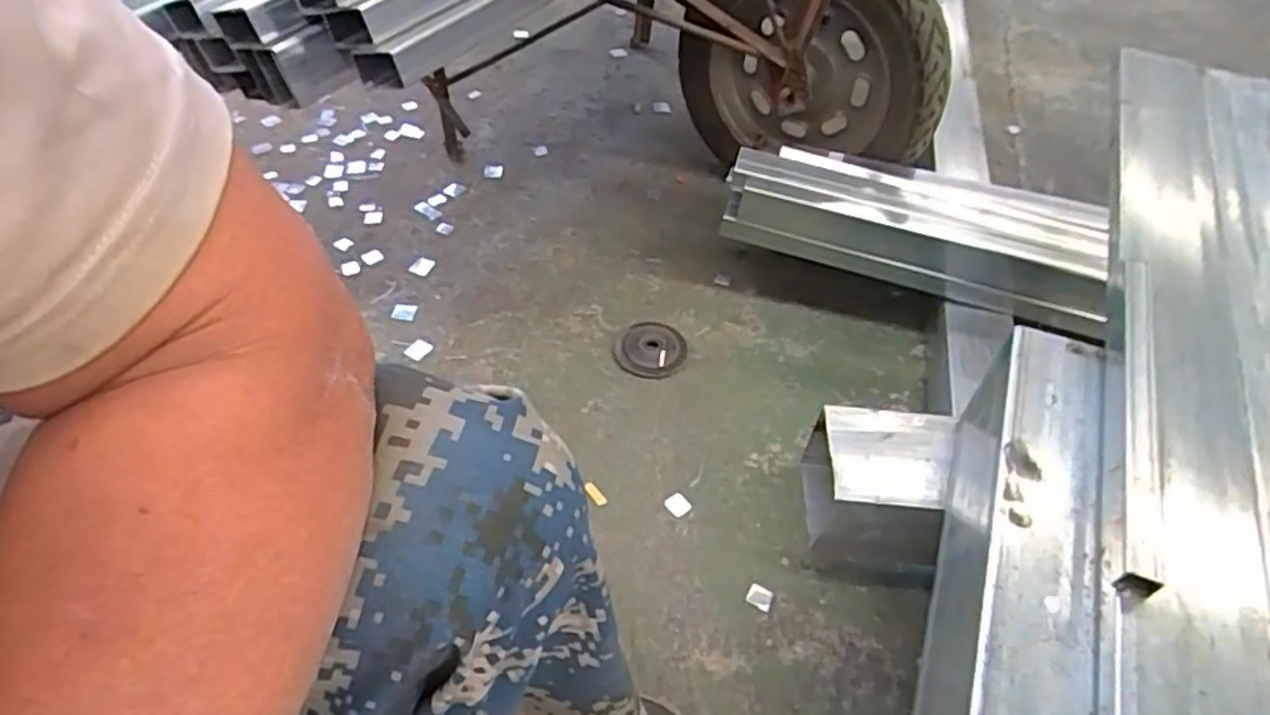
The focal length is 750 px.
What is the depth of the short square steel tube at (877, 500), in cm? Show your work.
Edges: (877, 409), (877, 572)
Actual size ≈ 14.4 cm
Size in the image = 572 − 409 = 163 px
Depth = focal length × actual size / size in the image = 750 × 14.4 / 163 = 66.3 cm
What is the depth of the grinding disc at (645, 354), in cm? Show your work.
Edges: (612, 350), (687, 350)
Actual size ≈ 9.6 cm
Size in the image = 687 − 612 = 75 px
Depth = focal length × actual size / size in the image = 750 × 9.6 / 75 = 96.0 cm
